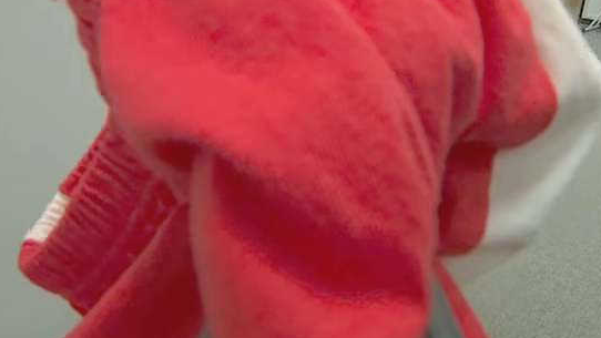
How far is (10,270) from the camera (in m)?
0.653

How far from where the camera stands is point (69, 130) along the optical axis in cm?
65.0

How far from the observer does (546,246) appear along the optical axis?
19.42 inches

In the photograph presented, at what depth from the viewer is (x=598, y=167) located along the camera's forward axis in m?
0.639

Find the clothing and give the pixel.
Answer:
(315,108)

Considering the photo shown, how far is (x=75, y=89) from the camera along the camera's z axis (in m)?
0.638
